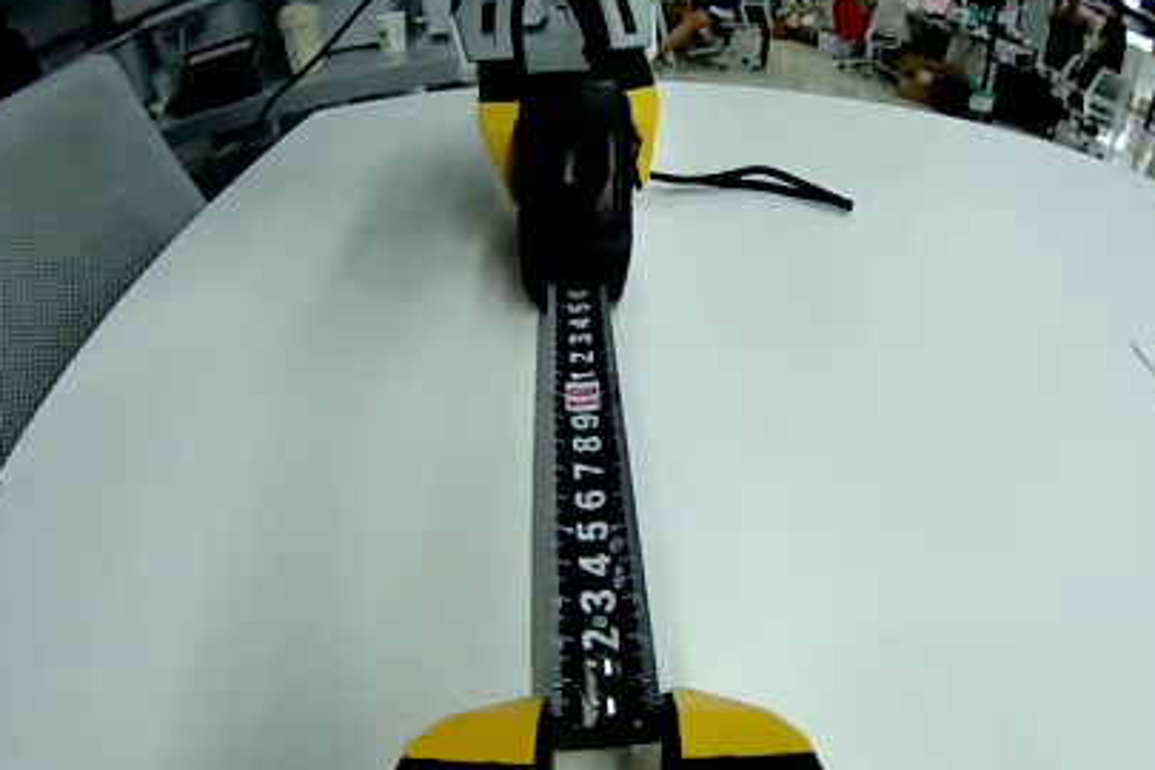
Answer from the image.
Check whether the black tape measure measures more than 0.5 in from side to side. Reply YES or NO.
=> YES
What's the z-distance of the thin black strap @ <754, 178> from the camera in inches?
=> 13.8 in
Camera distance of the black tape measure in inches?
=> 4.6 in
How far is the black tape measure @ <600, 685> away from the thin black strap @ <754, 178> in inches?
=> 12.7 in
